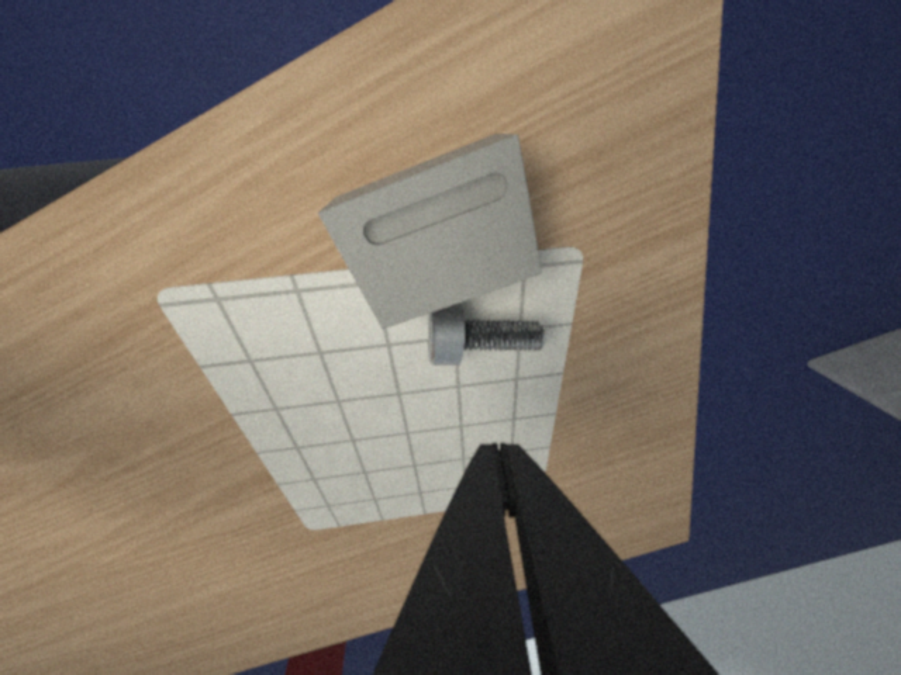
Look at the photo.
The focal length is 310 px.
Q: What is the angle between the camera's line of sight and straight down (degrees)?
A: 34
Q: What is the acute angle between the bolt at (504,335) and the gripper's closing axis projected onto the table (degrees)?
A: 5
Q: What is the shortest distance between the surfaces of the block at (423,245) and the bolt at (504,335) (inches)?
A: 0.3
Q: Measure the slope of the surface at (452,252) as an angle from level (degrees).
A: 0
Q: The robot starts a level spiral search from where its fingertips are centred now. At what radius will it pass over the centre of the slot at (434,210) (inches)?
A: 2.6
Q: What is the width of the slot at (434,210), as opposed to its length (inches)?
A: 0.4
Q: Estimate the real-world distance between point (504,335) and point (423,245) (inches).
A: 3.0
